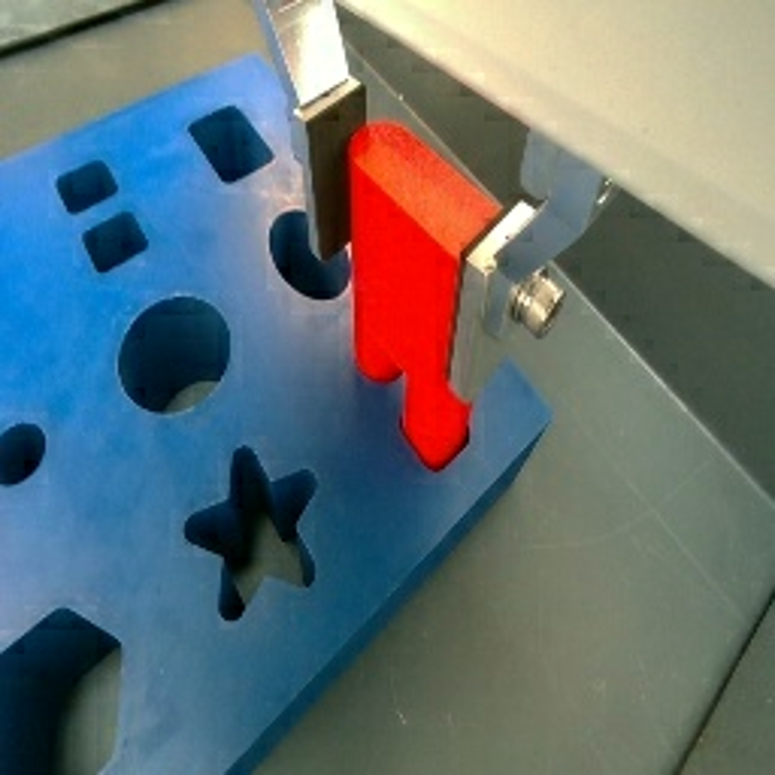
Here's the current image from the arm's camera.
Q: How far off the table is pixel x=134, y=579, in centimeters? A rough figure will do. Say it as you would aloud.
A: Five centimetres
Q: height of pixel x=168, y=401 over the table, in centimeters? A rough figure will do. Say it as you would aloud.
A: Zero centimetres
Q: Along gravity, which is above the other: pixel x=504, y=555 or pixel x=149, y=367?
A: Pixel x=149, y=367
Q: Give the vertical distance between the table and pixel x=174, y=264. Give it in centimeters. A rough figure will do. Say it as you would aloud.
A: Five centimetres
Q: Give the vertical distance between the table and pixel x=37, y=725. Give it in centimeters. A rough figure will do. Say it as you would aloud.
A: Two centimetres
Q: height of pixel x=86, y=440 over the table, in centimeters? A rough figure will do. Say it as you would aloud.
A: Five centimetres
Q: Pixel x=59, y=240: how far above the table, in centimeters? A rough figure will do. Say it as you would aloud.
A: Five centimetres
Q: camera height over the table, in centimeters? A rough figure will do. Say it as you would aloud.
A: Twenty-one centimetres
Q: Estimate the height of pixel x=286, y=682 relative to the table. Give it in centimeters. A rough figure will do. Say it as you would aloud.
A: Five centimetres
